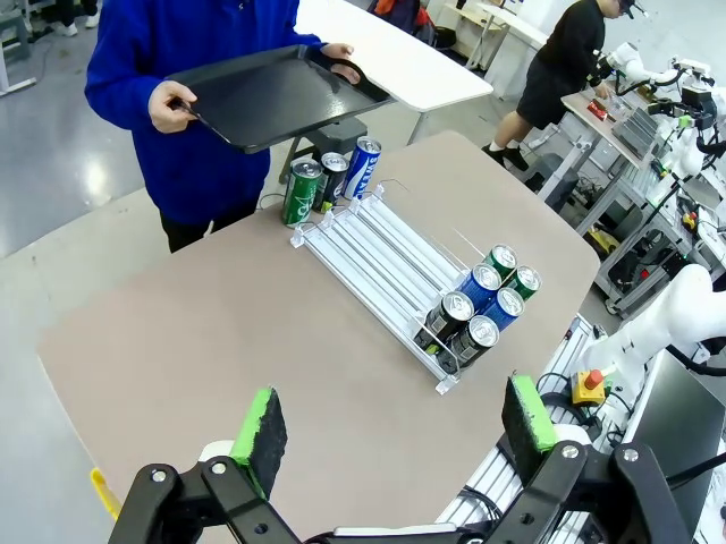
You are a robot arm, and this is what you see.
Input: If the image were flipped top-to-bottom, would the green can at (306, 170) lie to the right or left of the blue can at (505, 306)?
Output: left
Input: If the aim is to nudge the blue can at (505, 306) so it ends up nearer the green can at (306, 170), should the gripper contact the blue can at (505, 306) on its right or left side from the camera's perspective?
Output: right
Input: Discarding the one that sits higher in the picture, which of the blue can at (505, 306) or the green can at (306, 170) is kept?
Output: the blue can
